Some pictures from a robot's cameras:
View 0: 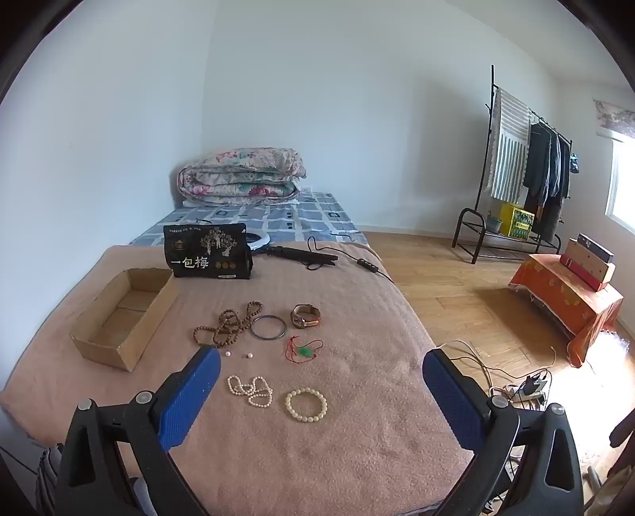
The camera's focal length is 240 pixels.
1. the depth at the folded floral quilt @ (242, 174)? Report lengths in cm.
123.8 cm
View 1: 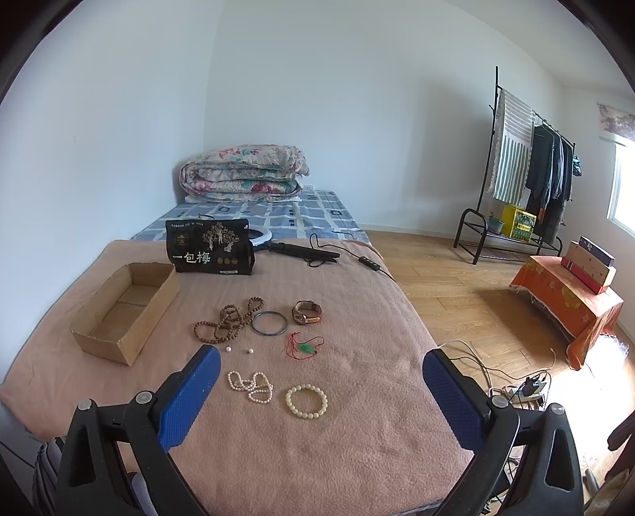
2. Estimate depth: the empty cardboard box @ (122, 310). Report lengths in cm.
41.9 cm
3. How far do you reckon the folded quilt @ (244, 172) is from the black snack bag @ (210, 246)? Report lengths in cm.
84.3 cm
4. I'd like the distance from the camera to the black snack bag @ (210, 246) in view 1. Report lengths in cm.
57.4 cm
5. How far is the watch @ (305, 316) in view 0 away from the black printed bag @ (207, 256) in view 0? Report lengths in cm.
29.9 cm
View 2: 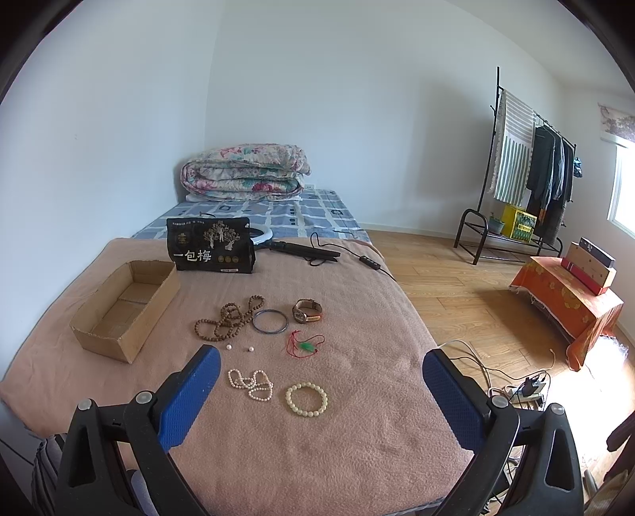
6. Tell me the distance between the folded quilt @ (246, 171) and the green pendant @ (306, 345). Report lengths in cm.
114.4 cm
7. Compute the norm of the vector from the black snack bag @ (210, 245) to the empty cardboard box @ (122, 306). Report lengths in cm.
27.3 cm
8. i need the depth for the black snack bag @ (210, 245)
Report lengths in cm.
57.6 cm
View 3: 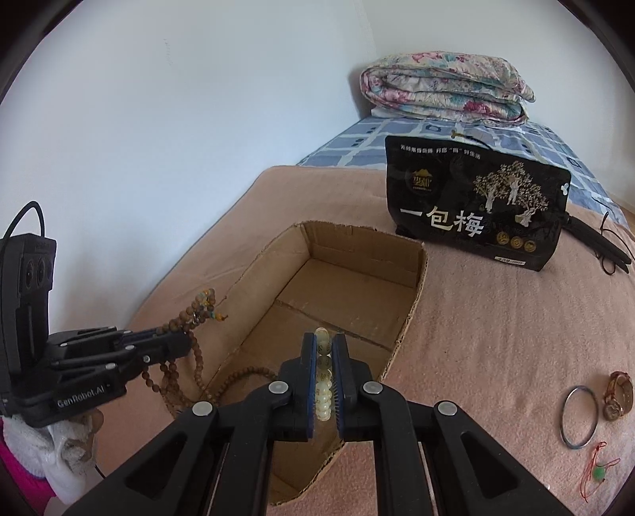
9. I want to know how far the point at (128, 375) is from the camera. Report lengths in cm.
10.1 cm
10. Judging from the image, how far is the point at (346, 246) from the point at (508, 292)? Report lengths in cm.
20.9 cm
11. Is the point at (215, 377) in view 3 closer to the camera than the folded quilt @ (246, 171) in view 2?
Yes
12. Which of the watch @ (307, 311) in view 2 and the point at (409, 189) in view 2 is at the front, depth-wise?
The watch @ (307, 311) in view 2
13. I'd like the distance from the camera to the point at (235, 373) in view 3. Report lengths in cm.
23.9 cm
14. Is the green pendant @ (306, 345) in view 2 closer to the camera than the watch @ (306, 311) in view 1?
Yes
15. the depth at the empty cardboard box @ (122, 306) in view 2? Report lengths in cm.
42.4 cm
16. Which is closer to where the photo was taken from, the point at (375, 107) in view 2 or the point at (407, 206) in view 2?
The point at (375, 107) in view 2
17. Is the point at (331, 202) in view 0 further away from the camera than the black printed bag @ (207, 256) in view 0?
Yes
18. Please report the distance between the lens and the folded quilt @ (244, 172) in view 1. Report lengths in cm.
123.6 cm
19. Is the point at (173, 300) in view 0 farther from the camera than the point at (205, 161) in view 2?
No
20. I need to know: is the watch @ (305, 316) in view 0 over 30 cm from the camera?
Yes
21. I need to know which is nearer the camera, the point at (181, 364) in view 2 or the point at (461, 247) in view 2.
The point at (181, 364) in view 2
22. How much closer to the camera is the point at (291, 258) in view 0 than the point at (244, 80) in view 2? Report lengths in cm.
57.4 cm
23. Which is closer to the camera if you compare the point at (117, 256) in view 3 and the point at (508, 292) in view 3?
The point at (508, 292) in view 3
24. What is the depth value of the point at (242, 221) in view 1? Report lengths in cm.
55.7 cm
